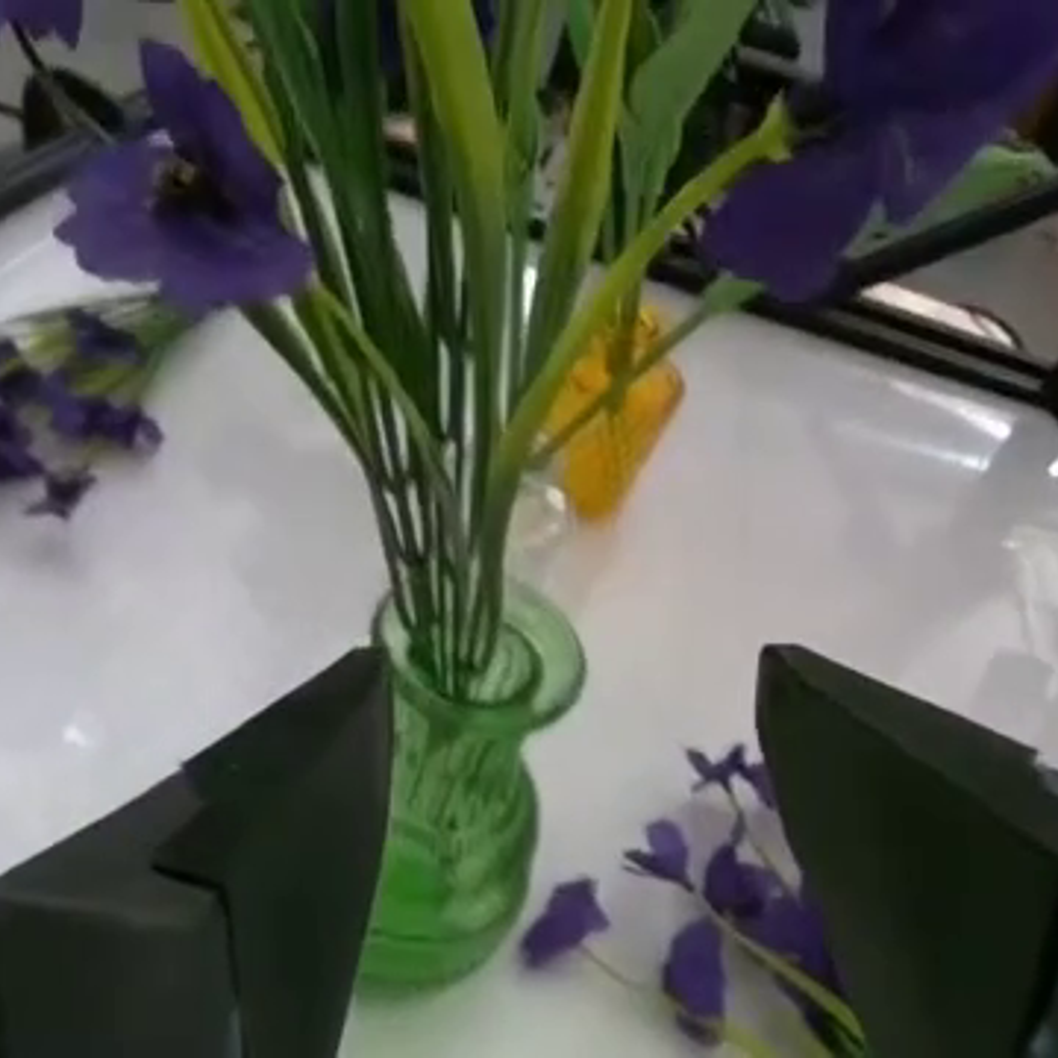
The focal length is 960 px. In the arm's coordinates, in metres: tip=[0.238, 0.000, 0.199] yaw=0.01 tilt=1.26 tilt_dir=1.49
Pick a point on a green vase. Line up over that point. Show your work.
Green vase: pixel (465, 818)
Where the gripper would land: below the image
Gap right in the image ≈ 0.017 m
Gap up in the image ≈ 0.068 m
Image right, in the arm's axes = (cos(yaw), sin(yaw)) = (cos(0.01), sin(0.01)) = (1.000, 0.010)
Image up, in the arm's axes = (-sin(yaw), cos(yaw)) = (-0.010, 1.000)
Move = gap right * image right + gap up * image up = 0.017 * (1.000, 0.010) + 0.068 * (-0.010, 1.000) = (0.016, 0.068) m
New position = tip + move = (0.238, 0.000) + (0.016, 0.068) = (0.254, 0.068) m
Length of the move = sqrt(0.016^2 + 0.068^2) = 0.070 m
Lined up to begin with (within 0.02 m)? 0.070 >= 0.02, so no
